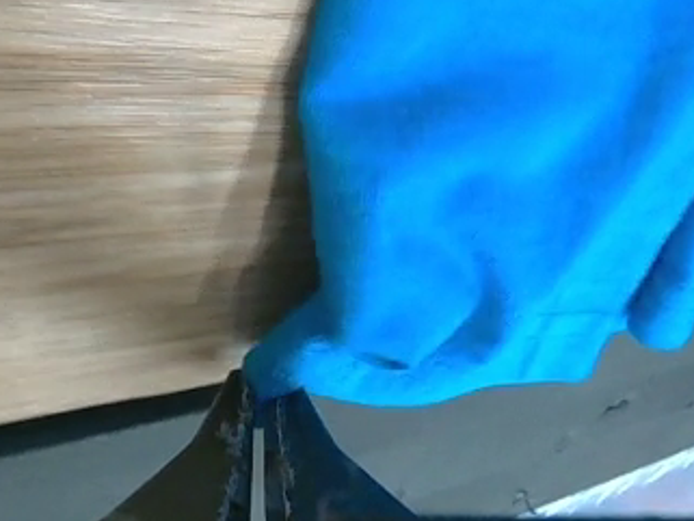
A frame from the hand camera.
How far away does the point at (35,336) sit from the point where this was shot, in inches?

Depth: 4.6 inches.

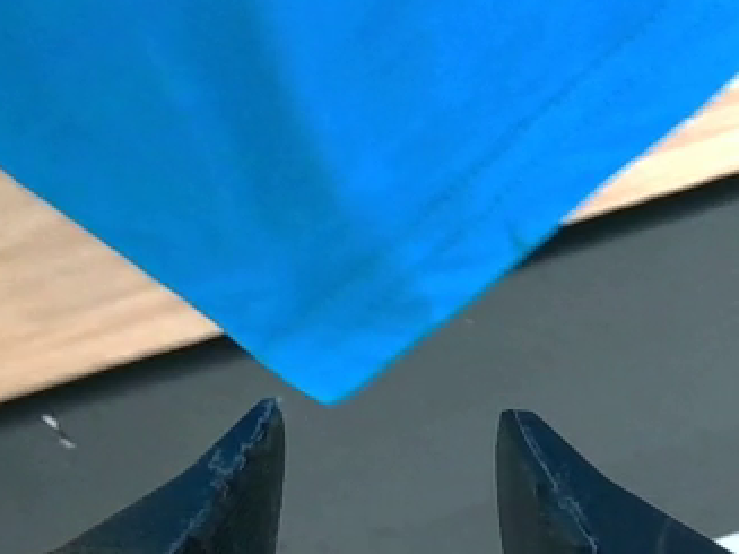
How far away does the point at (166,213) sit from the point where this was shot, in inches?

Depth: 6.1 inches.

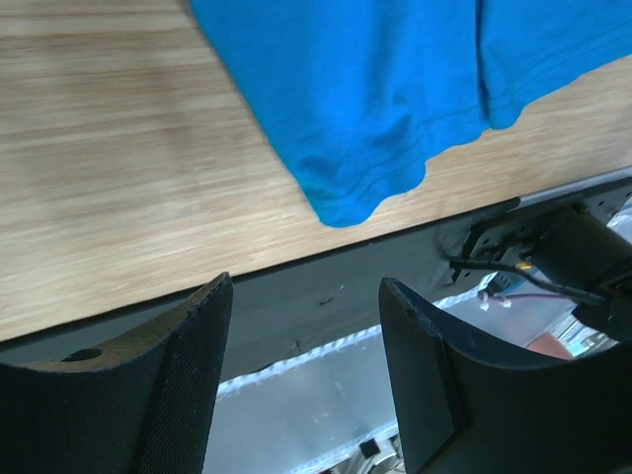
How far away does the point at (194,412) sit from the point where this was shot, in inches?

Depth: 4.0 inches.

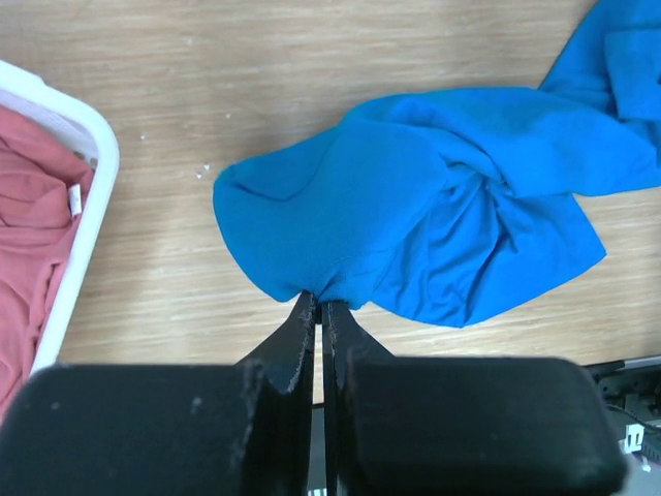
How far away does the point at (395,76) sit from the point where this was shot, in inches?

Depth: 15.4 inches.

